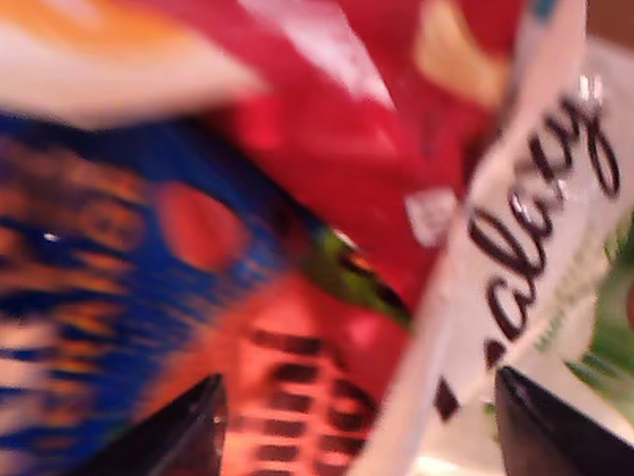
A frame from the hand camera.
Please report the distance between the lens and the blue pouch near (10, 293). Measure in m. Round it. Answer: 0.12
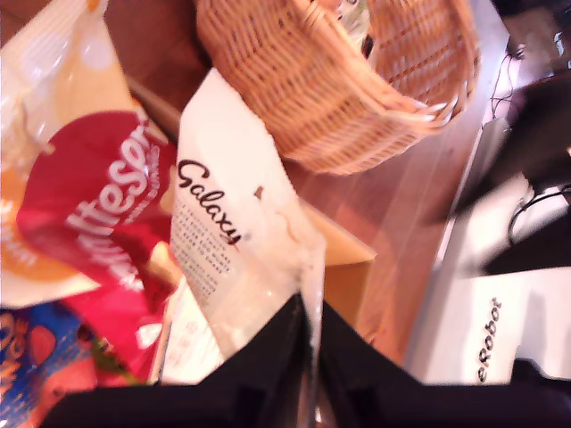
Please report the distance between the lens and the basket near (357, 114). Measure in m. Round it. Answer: 0.23
